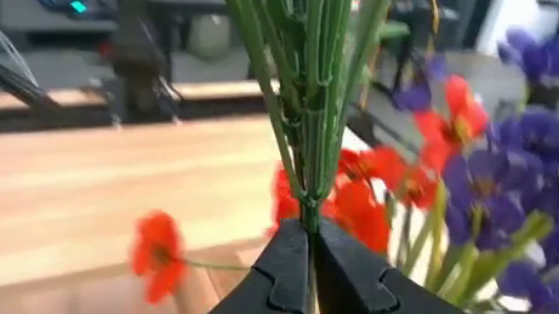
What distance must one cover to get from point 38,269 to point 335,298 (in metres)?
0.234

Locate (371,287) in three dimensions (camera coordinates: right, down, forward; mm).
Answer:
(16, 22, 66)

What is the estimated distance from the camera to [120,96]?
0.707 m

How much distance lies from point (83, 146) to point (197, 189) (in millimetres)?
129

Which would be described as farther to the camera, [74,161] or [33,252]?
[74,161]

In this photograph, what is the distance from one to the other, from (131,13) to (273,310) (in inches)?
25.99

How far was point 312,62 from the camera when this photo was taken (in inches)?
3.60

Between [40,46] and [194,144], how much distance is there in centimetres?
83.5

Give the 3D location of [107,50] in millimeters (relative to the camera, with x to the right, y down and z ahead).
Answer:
(-280, -173, 638)

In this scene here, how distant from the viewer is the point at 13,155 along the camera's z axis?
34.4 cm

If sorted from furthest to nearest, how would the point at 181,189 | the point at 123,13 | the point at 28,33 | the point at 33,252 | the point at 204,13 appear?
1. the point at 204,13
2. the point at 28,33
3. the point at 123,13
4. the point at 181,189
5. the point at 33,252

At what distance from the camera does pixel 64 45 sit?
40.18 inches

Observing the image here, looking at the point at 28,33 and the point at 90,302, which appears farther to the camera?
the point at 28,33

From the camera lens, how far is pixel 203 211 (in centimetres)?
31.8

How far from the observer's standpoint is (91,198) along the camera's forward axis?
31.0 centimetres

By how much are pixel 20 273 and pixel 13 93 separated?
0.493 meters

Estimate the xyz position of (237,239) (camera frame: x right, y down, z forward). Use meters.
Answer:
(-0.032, 0.062, 0.295)

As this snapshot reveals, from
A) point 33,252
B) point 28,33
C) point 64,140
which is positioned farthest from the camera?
point 28,33

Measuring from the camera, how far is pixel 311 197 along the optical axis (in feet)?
0.338

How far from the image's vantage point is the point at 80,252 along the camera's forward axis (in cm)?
25.9

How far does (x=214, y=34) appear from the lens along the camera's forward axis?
349.3cm

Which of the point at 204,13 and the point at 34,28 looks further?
the point at 204,13

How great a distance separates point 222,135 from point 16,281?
0.253 meters
